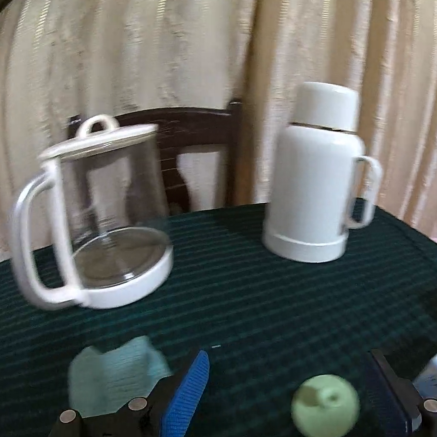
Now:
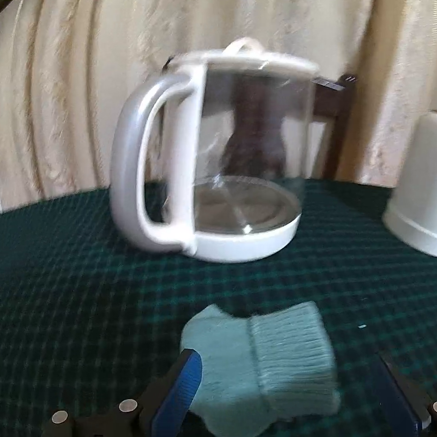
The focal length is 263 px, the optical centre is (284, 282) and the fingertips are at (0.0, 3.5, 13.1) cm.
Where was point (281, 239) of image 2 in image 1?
[155, 278]
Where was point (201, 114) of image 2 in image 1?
[64, 197]
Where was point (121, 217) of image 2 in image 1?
[23, 288]
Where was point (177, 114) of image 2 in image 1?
[49, 200]
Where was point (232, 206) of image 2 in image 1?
[115, 257]
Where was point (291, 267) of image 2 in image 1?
[162, 303]
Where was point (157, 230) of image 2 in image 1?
[52, 293]
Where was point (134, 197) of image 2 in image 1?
[26, 273]
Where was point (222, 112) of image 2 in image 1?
[87, 186]
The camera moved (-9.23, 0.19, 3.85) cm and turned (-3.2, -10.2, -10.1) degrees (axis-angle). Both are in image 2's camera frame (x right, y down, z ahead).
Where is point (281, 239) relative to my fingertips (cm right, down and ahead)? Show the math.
Match in image 1: (155, 278)
Lens distortion: too large to triangulate
Depth ≈ 25.1 cm
Right of the camera = (x - centre x) * depth / focal length = (281 - 284) * 25.1 / 263 = -0.3 cm
Down from the camera = (y - centre y) * depth / focal length = (239 - 282) * 25.1 / 263 = -4.1 cm
Offset = (right, down, depth) - fingertips = (-0.3, -4.1, 25.1) - (0.0, 3.5, 13.1) = (-0.3, -7.6, 12.0) cm
Between the fingers? no
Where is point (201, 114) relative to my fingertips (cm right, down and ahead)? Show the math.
Match in image 1: (64, 197)
Lens distortion: too large to triangulate
Depth ≈ 15.5 cm
Right of the camera ≈ -6.0 cm
Down from the camera ≈ -12.2 cm
Offset = (right, down, depth) - fingertips = (-6.0, -12.2, 15.5) - (0.0, 3.5, 13.1) = (-6.0, -15.7, 2.4) cm
Between the fingers? no
